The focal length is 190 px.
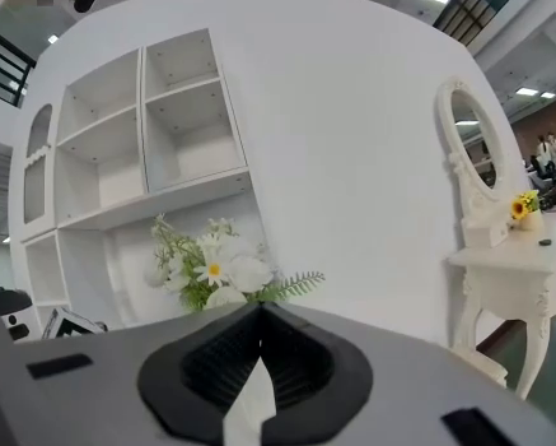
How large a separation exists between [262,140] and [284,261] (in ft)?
1.579

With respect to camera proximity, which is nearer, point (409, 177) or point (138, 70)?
point (138, 70)

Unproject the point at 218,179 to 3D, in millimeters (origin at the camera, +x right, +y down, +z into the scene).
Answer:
(-159, -117, 489)

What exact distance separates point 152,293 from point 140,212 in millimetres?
353

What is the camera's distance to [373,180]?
75.3 cm

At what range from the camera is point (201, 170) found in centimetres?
71.0

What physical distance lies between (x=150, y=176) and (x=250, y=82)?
1.963 ft

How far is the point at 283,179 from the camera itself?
0.726 metres

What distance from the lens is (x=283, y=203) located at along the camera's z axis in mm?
725

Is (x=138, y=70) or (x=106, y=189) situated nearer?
(x=138, y=70)

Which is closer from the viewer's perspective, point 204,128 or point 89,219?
point 89,219

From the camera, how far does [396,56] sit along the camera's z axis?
2.593ft

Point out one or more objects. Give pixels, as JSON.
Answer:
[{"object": "flowers", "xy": [213, 266]}]

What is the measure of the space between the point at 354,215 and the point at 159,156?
745 mm

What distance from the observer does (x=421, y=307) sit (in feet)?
2.488

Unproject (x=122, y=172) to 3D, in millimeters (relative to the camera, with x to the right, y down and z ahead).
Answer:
(-664, -211, 662)

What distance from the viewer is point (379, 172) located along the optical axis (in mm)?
756

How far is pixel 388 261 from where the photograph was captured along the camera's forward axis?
2.461ft
